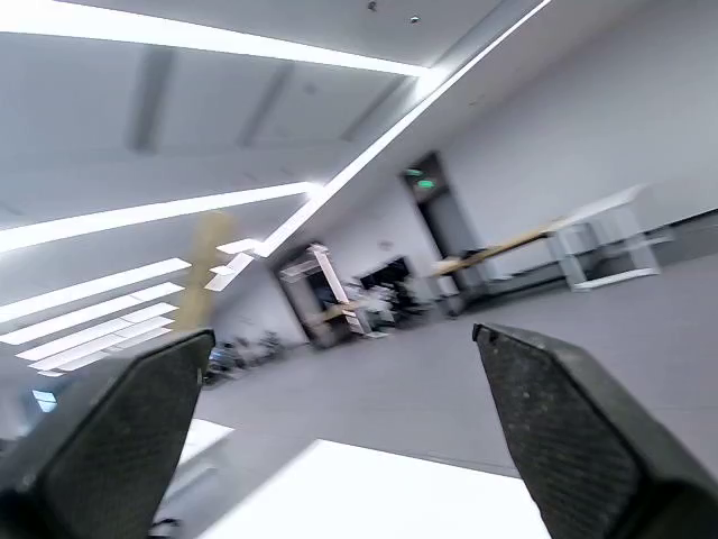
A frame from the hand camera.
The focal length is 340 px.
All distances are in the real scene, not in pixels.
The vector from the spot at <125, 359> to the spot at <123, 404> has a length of 0.009 meters.
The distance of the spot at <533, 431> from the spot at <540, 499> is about 0.014 meters.
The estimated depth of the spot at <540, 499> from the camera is 0.072 meters.
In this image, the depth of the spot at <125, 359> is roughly 0.065 meters.
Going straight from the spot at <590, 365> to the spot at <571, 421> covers 0.011 meters.
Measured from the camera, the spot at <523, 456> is 0.077 meters away.
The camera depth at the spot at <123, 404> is 0.060 meters.
